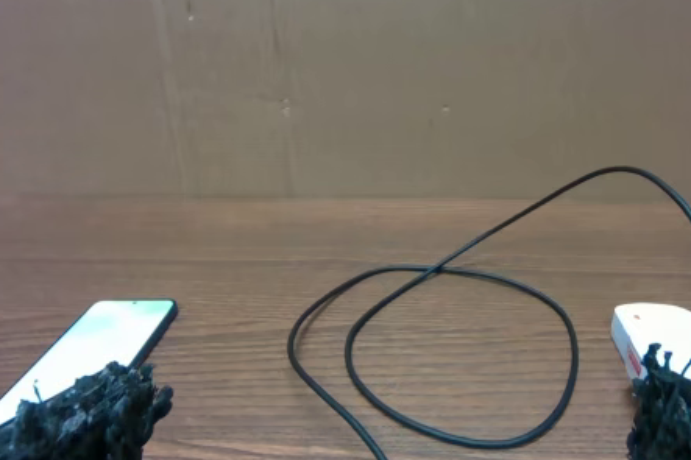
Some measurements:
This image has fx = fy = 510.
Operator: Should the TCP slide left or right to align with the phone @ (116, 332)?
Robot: left
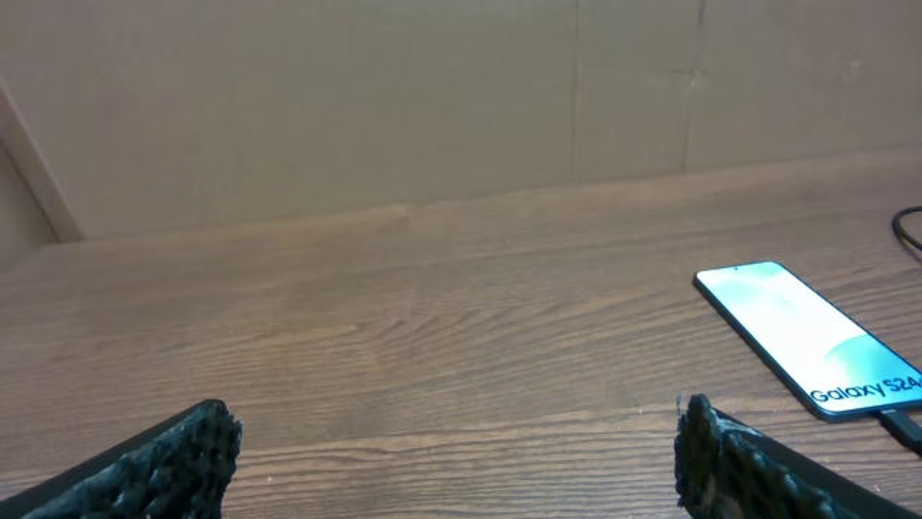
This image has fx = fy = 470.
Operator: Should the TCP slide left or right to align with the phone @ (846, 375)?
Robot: right
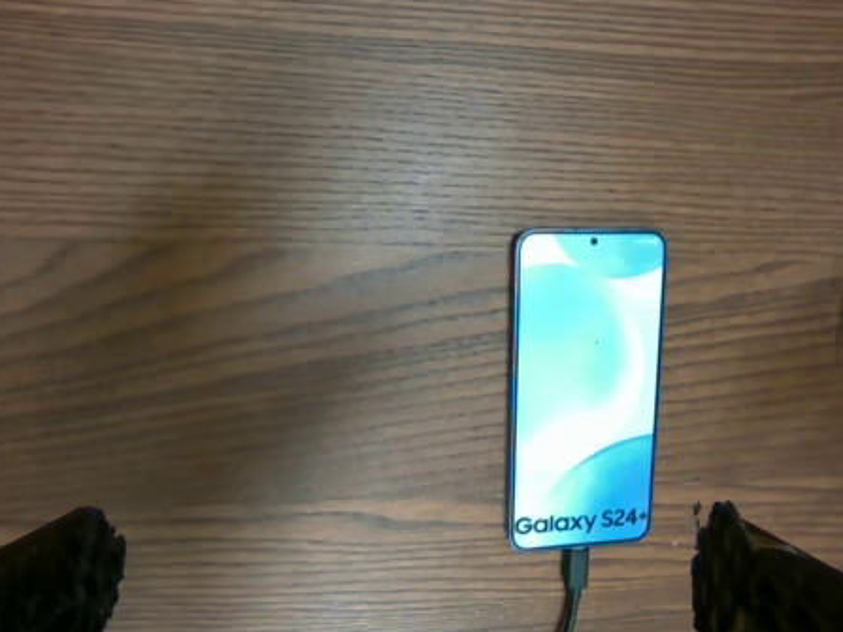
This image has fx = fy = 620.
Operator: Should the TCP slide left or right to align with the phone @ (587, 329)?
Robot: right
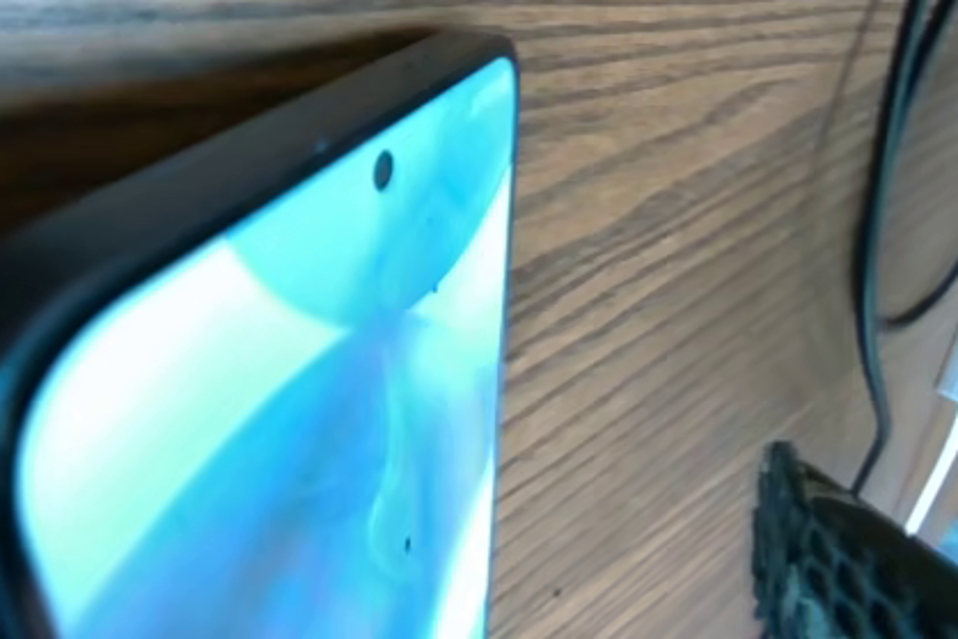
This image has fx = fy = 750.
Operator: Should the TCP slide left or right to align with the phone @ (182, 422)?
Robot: left
